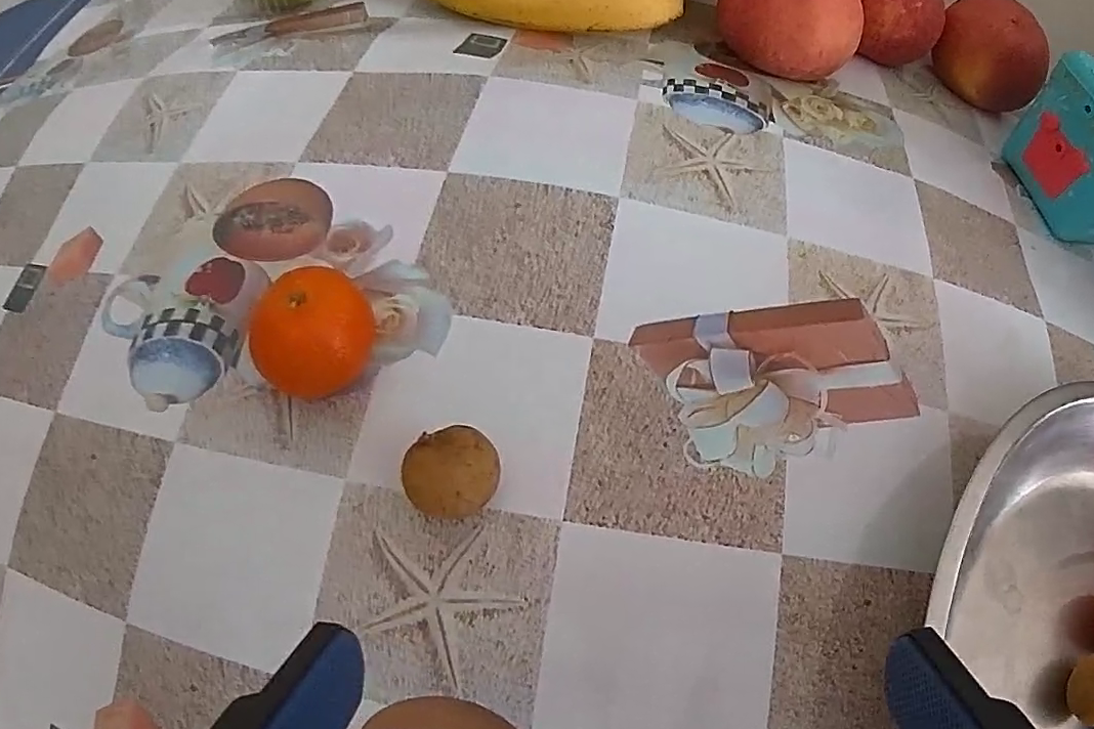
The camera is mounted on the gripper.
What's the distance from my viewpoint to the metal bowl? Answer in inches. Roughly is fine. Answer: 8 inches
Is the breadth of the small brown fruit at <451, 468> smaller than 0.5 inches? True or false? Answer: false
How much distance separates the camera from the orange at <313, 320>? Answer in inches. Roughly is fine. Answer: 6 inches
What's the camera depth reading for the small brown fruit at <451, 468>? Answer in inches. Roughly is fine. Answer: 6 inches
